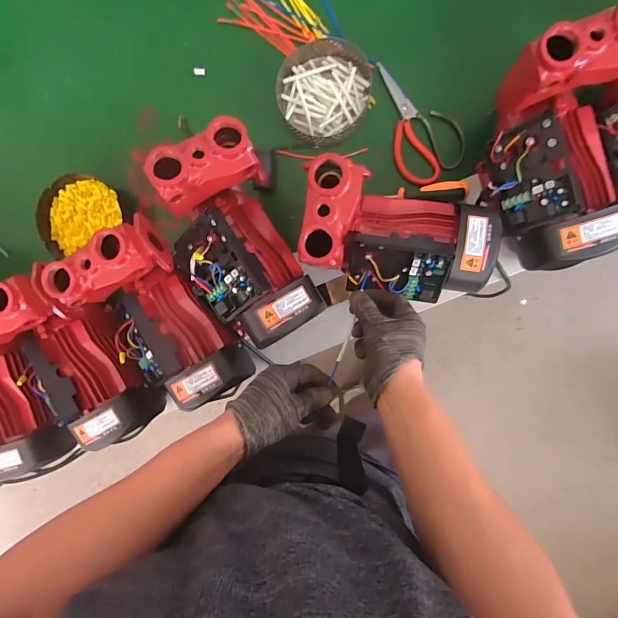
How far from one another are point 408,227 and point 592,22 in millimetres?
251

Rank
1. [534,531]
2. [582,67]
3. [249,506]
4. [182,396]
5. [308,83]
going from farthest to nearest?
1. [534,531]
2. [308,83]
3. [182,396]
4. [582,67]
5. [249,506]

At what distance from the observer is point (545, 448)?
128.8cm

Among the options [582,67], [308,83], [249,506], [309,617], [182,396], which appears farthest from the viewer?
[308,83]

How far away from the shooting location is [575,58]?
1.175 ft

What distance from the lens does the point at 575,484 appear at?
1.247 m

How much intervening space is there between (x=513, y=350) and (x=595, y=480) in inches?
20.33

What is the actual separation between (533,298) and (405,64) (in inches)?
33.82

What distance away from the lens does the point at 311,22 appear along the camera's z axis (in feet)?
1.871

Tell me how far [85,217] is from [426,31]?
2.326 ft

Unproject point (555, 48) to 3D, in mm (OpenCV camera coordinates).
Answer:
(246, -260, 368)

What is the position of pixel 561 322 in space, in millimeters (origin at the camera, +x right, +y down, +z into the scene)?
(816, 43, 1175)

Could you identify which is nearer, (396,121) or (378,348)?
(378,348)

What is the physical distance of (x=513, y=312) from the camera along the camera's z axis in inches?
47.70

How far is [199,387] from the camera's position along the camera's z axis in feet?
1.638

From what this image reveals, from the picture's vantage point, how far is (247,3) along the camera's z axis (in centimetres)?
57.1

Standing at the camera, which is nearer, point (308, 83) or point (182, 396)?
point (182, 396)

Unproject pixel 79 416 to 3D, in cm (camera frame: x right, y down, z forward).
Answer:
(-32.1, 15.2, 52.1)

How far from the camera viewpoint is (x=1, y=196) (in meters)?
0.701

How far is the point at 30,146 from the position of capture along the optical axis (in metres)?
0.681

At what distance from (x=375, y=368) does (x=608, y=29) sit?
1.299ft

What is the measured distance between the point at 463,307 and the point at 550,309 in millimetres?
265

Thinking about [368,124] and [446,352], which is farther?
[446,352]
